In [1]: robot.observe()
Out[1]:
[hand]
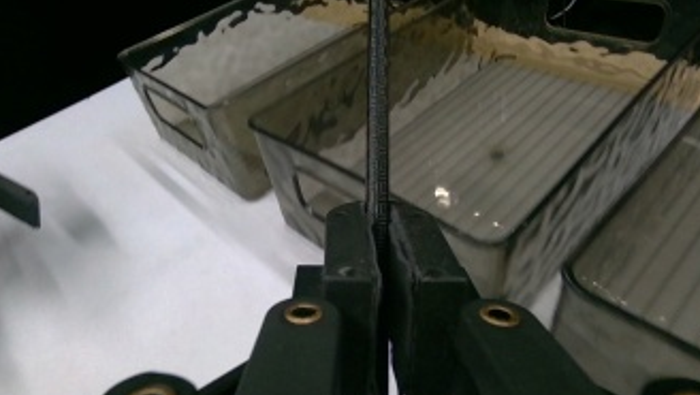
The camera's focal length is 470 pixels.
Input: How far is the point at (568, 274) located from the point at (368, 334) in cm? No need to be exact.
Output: Roughly 10 centimeters.
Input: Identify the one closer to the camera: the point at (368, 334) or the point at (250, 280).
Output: The point at (368, 334) is the nearer one.
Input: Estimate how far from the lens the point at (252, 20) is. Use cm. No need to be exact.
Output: The camera is 43 centimeters from the point at (252, 20).
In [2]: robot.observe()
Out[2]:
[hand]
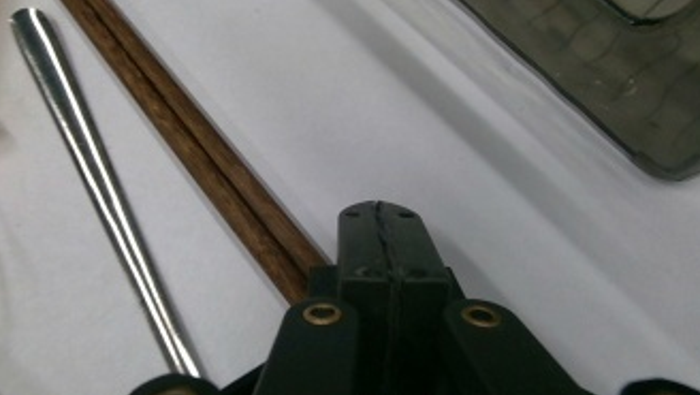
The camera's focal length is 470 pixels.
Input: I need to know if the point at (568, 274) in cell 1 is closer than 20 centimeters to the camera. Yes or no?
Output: Yes.
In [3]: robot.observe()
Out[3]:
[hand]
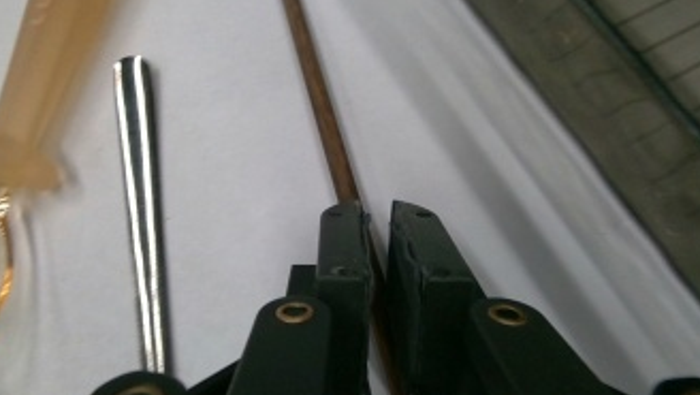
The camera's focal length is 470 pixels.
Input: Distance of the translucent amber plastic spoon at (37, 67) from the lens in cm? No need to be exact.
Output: I'd say 12 centimeters.
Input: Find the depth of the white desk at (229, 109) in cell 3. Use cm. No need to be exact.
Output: It's 13 centimeters away.
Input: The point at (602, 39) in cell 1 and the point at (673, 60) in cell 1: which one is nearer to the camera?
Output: The point at (673, 60) in cell 1, I think.
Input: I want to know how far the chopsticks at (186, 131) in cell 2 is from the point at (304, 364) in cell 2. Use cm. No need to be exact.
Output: That's roughly 8 centimeters.
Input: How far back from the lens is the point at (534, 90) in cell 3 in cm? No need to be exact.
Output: Somewhere near 13 centimeters.
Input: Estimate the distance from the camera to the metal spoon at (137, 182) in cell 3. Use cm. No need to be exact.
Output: 12 centimeters from the camera.
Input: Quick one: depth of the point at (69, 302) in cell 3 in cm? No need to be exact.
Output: Roughly 11 centimeters from the viewpoint.
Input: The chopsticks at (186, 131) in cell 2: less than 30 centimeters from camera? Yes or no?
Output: Yes.
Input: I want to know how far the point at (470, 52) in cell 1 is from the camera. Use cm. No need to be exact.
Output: 38 centimeters, roughly.
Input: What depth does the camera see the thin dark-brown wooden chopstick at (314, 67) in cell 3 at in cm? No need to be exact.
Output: Approximately 13 centimeters.
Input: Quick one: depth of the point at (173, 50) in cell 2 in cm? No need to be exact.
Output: 13 centimeters or so.
